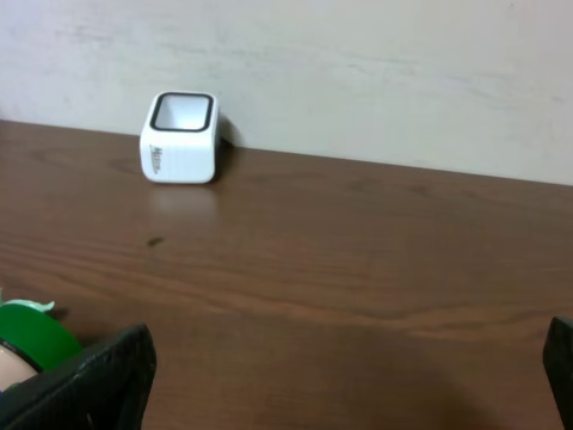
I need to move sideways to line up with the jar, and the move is 7 in to the left.
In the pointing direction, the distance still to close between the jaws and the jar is 3 in.
